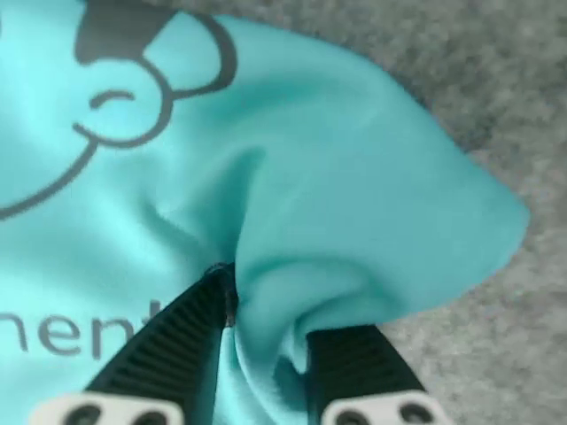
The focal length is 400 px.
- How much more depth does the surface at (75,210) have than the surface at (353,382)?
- 0.029 m
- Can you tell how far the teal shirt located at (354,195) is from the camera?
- 0.103 m
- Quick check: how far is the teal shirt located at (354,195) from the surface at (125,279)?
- 0.073 m
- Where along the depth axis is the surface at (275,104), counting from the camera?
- 0.097 m
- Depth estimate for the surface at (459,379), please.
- 0.139 m
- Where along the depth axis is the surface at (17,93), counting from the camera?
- 0.100 m
